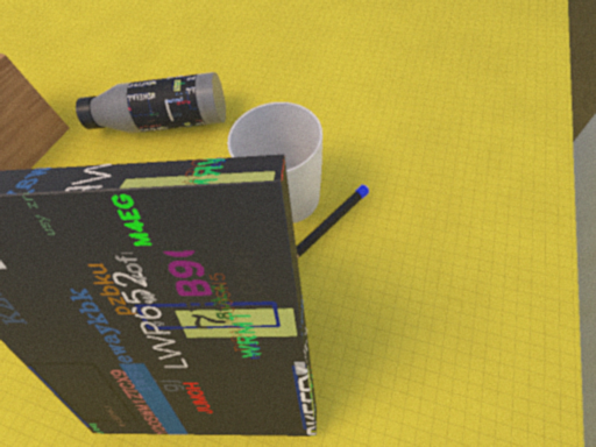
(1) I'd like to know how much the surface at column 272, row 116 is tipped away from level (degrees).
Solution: 87°.
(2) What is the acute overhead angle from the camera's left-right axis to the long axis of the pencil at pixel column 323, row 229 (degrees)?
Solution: 44°.
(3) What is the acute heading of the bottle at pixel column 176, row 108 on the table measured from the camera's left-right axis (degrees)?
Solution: 3°.
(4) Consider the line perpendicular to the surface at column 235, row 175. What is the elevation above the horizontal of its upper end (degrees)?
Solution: 68°.
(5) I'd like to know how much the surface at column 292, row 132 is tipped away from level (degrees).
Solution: 86°.
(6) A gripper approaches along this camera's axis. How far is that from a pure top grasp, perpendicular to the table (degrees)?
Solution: 30°.
